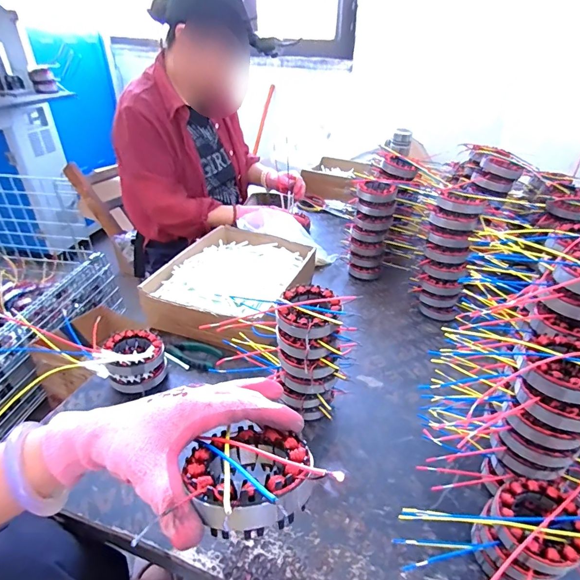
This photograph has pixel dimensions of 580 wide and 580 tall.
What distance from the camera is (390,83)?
1.85m

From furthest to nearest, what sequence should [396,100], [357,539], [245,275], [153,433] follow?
[396,100], [245,275], [357,539], [153,433]

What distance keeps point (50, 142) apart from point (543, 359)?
2088mm

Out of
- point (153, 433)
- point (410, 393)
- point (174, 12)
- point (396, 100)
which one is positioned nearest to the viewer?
point (153, 433)

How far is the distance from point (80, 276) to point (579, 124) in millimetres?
1910

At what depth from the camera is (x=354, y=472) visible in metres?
0.50

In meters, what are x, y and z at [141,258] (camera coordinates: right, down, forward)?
(-0.450, -0.089, 1.226)

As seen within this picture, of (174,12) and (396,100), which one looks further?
(396,100)

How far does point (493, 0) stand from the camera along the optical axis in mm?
1582

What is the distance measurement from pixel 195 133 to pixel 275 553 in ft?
3.21

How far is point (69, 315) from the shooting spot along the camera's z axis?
1302 millimetres

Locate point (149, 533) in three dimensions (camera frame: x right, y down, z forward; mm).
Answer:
(-160, 280, 430)

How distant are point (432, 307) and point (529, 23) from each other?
4.776 feet

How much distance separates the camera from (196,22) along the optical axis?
0.92 metres

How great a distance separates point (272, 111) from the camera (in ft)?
6.61

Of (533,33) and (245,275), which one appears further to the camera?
(533,33)

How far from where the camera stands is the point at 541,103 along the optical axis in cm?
157.2

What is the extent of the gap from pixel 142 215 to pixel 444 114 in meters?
1.42

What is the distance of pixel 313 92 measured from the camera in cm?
195.0

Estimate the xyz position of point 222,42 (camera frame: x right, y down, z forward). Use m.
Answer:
(-0.156, -0.578, 0.983)

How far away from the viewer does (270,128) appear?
198.6cm

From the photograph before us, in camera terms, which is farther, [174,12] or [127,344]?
[174,12]

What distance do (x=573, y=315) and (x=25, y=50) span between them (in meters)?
2.06
